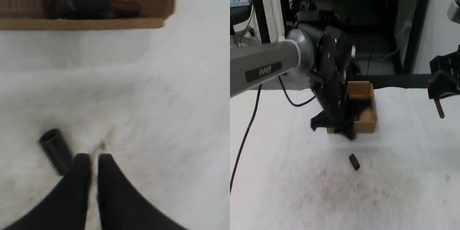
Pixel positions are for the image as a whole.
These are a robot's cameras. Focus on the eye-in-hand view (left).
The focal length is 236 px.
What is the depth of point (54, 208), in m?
0.07
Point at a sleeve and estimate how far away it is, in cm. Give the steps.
Position in the image: (55, 151)
Edges: (48, 158), (68, 146)
Size in the image = √((68 − 48)² + (158 − 146)²) = 23 px
Physical size ≈ 1.8 cm
Depth = focal length × physical size / size in the image = 236 × 1.8 / 23 = 18.5 cm
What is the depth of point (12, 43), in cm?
17.3
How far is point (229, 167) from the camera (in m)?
0.32
